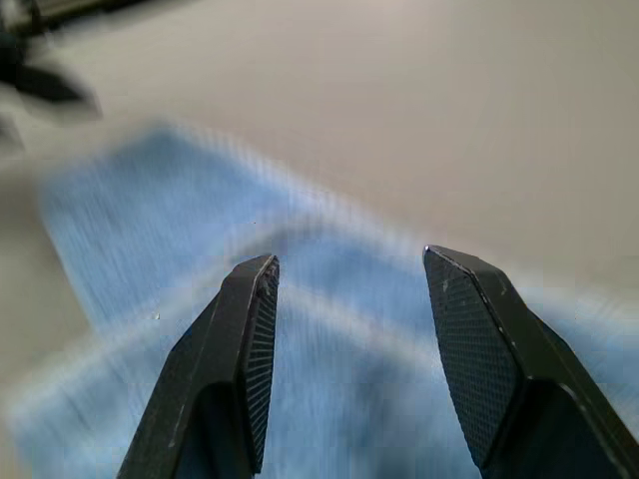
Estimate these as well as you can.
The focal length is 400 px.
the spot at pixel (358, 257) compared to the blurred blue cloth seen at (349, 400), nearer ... blurred blue cloth seen at (349, 400)
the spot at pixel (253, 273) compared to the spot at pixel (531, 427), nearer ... spot at pixel (531, 427)
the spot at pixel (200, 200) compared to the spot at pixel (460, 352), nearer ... spot at pixel (460, 352)
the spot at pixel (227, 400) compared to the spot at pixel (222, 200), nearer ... spot at pixel (227, 400)
